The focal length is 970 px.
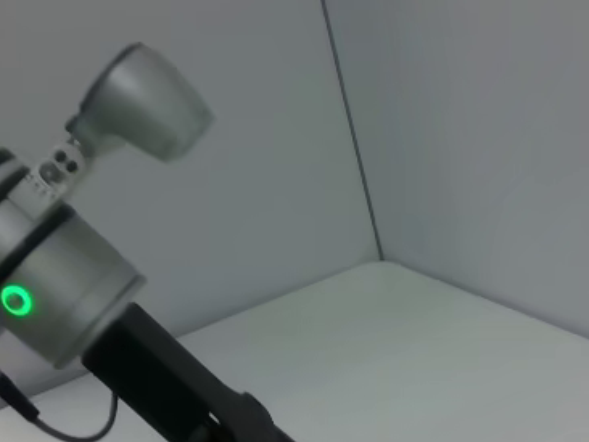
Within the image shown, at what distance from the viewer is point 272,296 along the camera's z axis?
96.1cm

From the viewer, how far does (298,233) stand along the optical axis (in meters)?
0.956

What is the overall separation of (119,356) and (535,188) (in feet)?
1.264

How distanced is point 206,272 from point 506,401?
366 mm

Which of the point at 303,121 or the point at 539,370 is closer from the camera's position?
the point at 539,370

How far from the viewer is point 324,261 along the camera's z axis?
38.32 inches

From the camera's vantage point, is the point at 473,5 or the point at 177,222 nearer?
the point at 473,5

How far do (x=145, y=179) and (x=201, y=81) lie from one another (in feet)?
0.338

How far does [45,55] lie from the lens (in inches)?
32.82

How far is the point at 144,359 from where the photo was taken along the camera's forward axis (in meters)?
0.417

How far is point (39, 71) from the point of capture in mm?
834

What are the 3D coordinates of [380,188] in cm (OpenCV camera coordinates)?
(8.3, -3.1, 94.1)

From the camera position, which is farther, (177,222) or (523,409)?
(177,222)

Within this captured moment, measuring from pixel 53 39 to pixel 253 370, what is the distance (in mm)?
328

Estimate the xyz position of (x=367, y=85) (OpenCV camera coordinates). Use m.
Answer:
(0.067, -0.123, 0.890)

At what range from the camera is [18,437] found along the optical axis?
796mm

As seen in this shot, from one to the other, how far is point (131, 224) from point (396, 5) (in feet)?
1.008

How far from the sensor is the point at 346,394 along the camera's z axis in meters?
0.718

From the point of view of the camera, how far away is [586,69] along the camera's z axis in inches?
23.85

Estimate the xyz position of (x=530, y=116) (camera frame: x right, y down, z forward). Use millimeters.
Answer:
(162, -72, 677)

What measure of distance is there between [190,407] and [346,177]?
564mm
